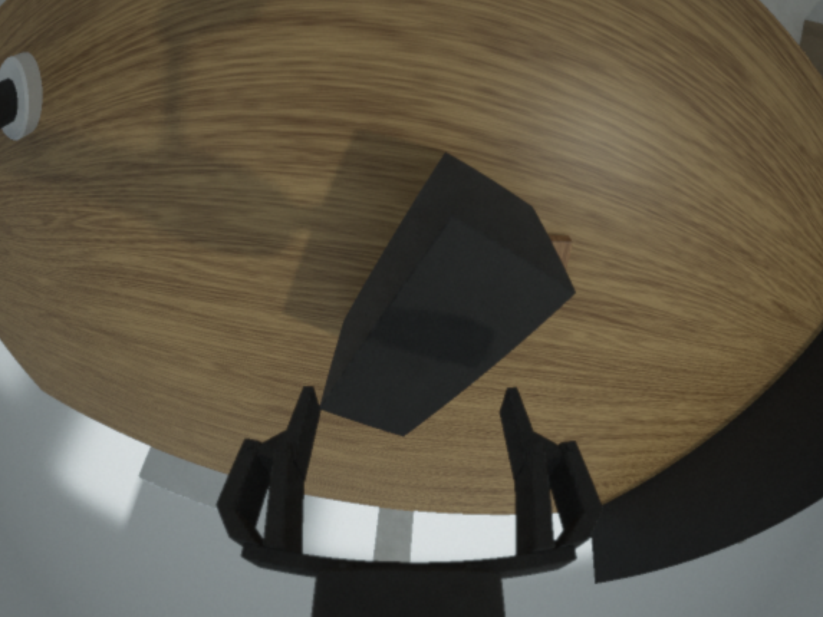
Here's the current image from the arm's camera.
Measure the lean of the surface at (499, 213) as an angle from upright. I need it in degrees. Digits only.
0
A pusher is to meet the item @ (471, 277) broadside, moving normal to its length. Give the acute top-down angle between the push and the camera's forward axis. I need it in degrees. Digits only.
61
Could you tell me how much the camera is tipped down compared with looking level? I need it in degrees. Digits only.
48
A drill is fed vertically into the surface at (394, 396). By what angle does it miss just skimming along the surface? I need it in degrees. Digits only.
90
